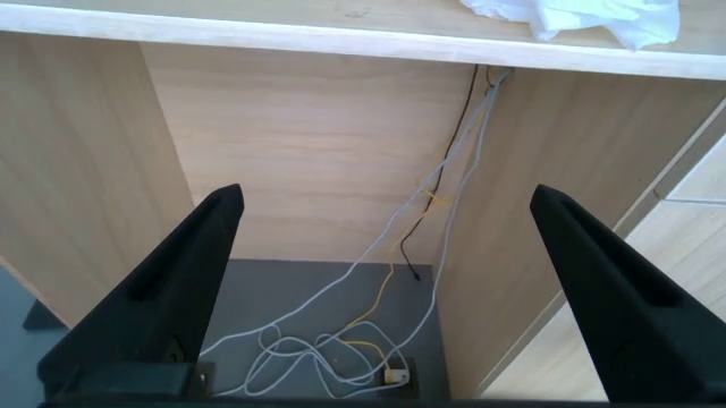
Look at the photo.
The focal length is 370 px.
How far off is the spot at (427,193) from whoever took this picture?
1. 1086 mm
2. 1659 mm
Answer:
1. 1086 mm
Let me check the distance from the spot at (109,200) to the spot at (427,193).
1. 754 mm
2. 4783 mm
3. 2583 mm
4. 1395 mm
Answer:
1. 754 mm
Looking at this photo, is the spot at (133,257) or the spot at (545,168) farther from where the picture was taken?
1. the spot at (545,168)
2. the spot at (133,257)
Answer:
2. the spot at (133,257)
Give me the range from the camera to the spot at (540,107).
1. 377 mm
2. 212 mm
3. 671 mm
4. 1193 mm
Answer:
3. 671 mm
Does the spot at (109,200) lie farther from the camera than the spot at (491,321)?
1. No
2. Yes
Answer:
1. No
